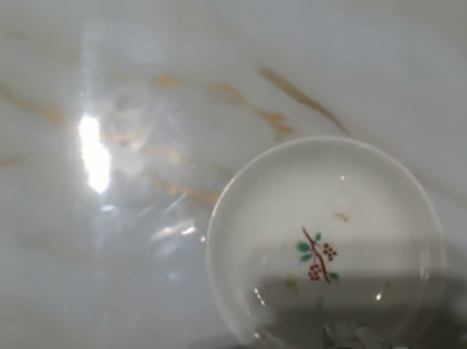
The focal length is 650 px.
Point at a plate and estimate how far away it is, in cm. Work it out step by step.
Pixel: (325, 252)
Endpoints: (207, 252), (441, 235)
Span in the image = √((441 - 207)² + (252 - 235)²) = 235 px
Actual span ≈ 10.1 cm
Distance from the camera = focal length × actual span / span in the image = 650 × 10.1 / 235 = 27.9 cm
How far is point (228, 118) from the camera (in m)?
0.292
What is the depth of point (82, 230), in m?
0.285
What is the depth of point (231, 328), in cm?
28.6
